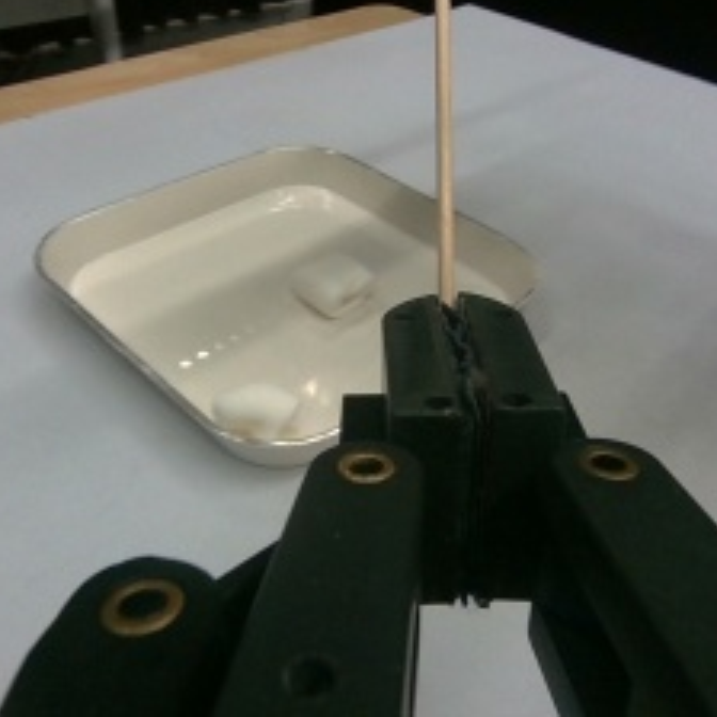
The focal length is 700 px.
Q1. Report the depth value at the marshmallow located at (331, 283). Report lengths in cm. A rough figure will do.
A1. About 26 centimeters.

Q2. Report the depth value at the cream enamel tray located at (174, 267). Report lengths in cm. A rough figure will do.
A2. About 28 centimeters.

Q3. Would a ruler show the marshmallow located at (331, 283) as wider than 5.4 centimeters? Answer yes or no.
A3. No.

